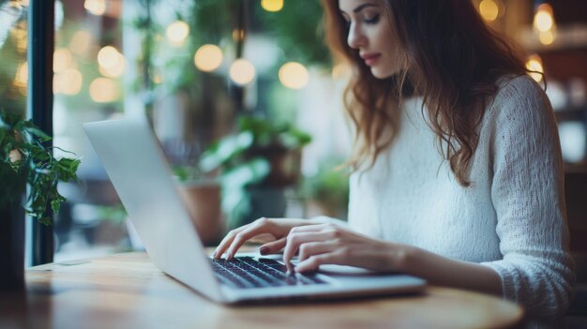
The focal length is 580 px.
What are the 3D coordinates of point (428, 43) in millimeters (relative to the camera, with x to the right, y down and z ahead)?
(304, -271, 1306)

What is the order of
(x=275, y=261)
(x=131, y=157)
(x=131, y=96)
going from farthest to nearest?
1. (x=131, y=96)
2. (x=275, y=261)
3. (x=131, y=157)

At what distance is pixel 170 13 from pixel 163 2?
86 mm

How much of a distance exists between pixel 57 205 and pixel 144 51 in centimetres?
216

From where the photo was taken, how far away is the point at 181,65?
333 cm

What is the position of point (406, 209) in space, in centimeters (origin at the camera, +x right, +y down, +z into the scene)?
(28, 11, 144)

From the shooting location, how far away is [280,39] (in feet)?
12.4

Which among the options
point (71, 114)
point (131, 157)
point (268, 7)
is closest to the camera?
point (131, 157)

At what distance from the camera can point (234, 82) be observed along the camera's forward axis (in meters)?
3.83

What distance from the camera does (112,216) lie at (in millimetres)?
3018

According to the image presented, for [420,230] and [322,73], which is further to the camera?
[322,73]

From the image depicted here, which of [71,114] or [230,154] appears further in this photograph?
[230,154]

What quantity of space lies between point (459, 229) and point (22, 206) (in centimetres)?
84

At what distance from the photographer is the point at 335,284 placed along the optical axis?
0.80 metres

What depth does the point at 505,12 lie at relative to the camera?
5840mm

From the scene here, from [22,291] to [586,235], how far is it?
1.37m

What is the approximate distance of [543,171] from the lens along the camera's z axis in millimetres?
1081

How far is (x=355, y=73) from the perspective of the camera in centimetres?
167

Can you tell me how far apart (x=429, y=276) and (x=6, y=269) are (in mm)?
656

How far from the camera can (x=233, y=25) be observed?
3.62 metres

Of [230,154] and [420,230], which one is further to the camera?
[230,154]

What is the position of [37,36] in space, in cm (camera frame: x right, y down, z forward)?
(-58, -29, 131)

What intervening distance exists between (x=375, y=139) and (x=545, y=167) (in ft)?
1.86
